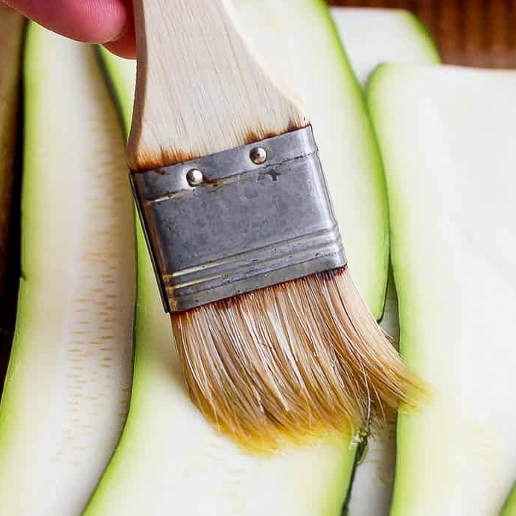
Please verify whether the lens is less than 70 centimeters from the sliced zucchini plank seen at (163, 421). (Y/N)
Y
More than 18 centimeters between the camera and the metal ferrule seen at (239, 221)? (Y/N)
Y
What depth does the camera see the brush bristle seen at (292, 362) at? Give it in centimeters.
Relative to the camera, the brush bristle seen at (292, 362) sits at a depth of 37 centimeters.
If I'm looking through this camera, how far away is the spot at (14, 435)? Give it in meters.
From where the picture was taken, the spot at (14, 435) is about 0.38 meters away.
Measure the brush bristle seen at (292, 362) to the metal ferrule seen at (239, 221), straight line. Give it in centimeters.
The real-world distance between the brush bristle seen at (292, 362) and the metal ferrule seen at (239, 221) is approximately 3 centimeters.
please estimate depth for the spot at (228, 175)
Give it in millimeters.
The distance from the camera to the spot at (228, 175) is 356 millimeters.
